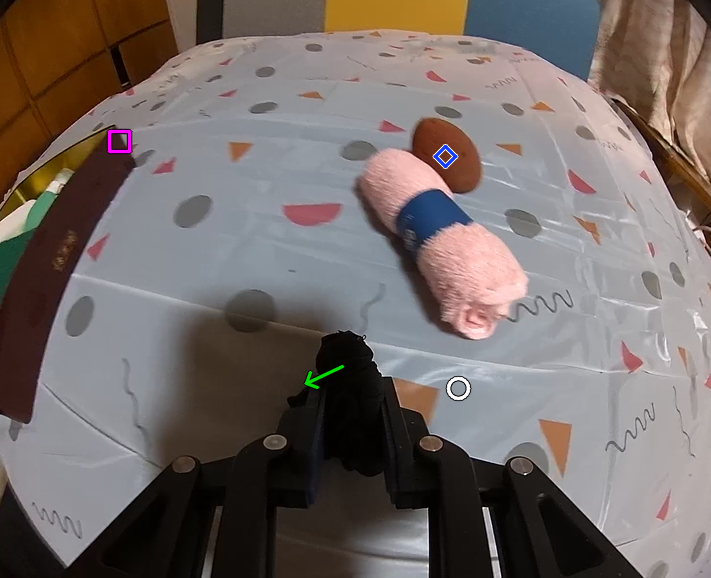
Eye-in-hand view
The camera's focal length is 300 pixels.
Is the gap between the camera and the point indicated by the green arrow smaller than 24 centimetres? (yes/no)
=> yes
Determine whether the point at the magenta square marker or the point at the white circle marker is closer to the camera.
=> the point at the white circle marker
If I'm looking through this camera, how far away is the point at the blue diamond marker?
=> 17.7 centimetres
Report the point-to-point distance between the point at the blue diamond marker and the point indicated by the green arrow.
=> 16.0 centimetres
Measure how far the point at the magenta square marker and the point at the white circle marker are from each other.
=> 34.7 centimetres
